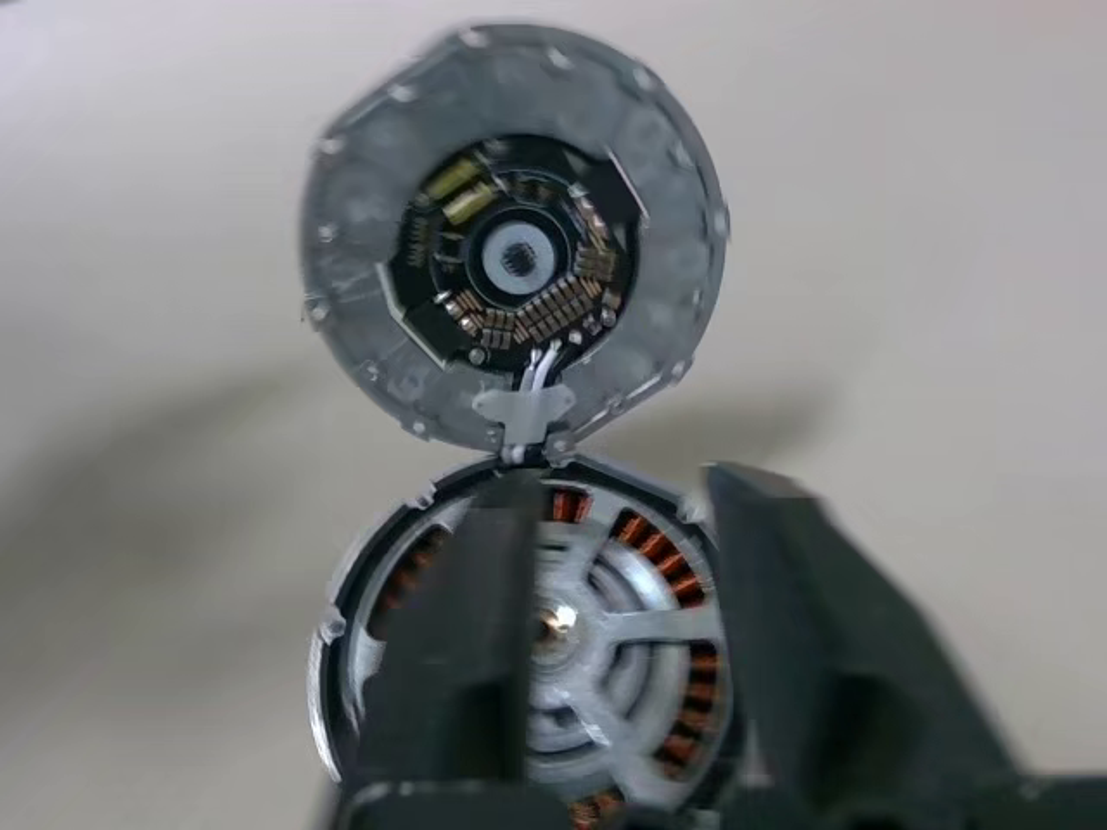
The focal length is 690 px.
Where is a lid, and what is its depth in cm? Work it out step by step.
Location: (516, 223)
Endpoints: (346, 370), (685, 116)
Apparent size = √((685 − 346)² + (370 − 116)²) = 424 px
True size ≈ 7.5 cm
Depth = focal length × true size / apparent size = 690 × 7.5 / 424 = 12.2 cm
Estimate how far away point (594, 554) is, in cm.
12.3
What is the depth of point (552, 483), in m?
0.129
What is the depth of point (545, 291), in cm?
12.9
